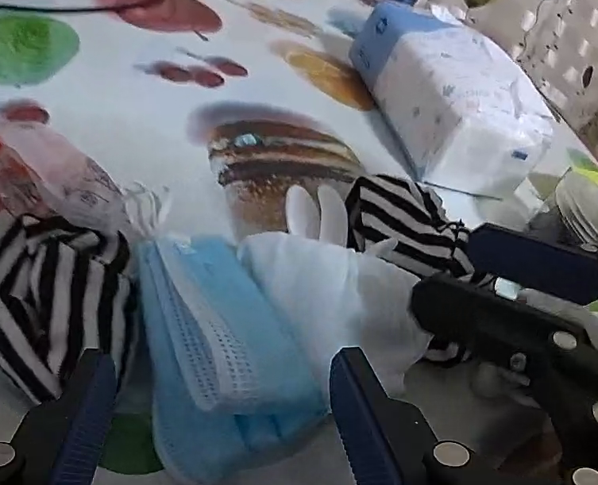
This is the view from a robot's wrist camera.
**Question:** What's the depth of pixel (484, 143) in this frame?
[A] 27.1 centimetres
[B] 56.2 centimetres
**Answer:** [A]

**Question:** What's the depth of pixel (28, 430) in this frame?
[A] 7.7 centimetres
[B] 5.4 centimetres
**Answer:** [A]

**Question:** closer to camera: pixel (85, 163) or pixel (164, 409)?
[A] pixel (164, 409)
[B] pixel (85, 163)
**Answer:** [A]

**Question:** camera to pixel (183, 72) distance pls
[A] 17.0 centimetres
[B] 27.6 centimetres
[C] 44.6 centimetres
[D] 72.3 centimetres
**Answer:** [B]

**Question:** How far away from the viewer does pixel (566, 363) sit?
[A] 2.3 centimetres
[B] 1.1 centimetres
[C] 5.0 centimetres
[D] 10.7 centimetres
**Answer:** [D]

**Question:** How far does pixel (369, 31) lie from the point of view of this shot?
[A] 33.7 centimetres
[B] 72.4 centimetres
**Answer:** [A]

